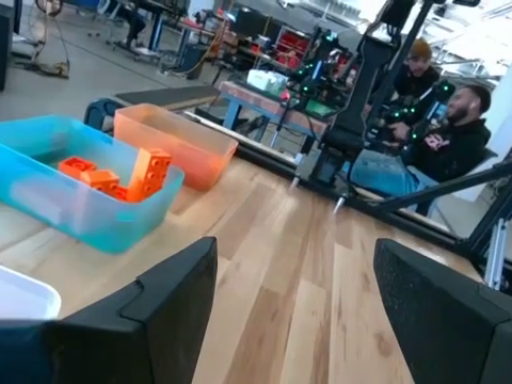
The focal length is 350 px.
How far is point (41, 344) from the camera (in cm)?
3.5
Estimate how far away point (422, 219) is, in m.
0.825
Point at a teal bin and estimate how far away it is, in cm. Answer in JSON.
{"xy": [14, 169], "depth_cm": 33.0}
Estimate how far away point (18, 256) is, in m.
0.303
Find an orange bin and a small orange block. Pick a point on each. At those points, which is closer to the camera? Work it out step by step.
Orange bin: at (198, 154), depth ≈ 52.6 cm
Small orange block: at (73, 165), depth ≈ 42.7 cm
Comparison: 42.7 < 52.6
Closer: small orange block
